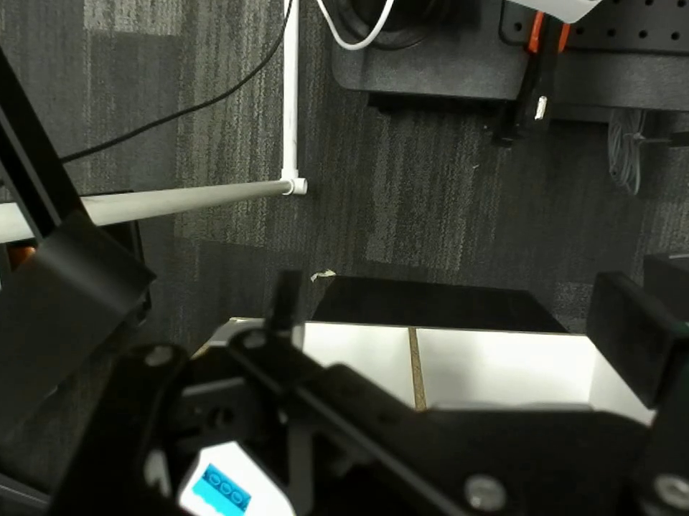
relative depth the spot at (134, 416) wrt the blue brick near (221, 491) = -49.0 cm
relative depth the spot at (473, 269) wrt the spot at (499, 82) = 79.4 cm
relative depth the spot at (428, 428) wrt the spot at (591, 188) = -120.3 cm
